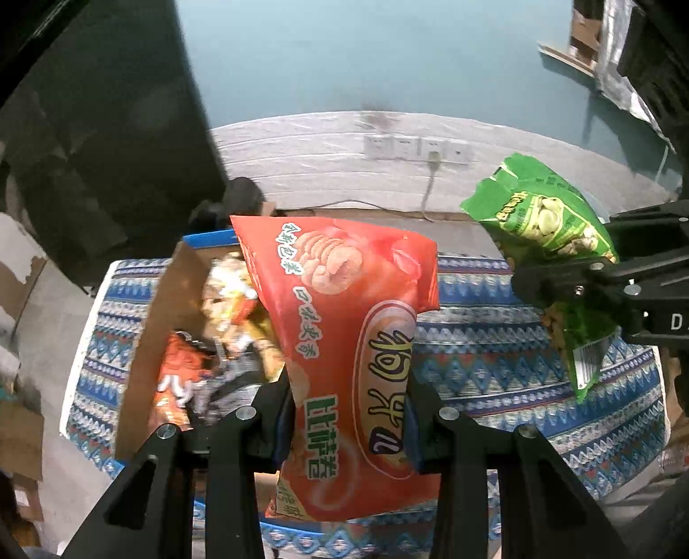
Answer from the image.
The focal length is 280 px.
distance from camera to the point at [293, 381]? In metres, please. 0.085 metres
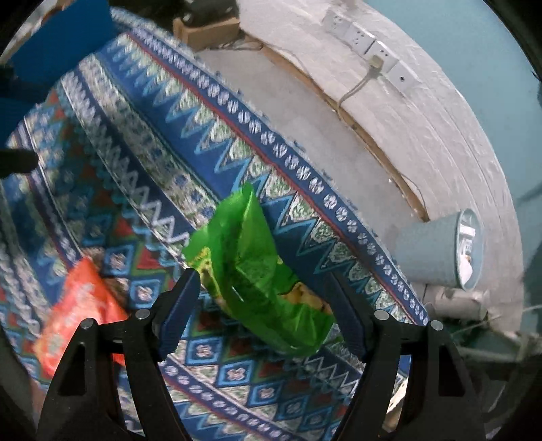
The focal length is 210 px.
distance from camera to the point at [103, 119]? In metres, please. 0.150 metres
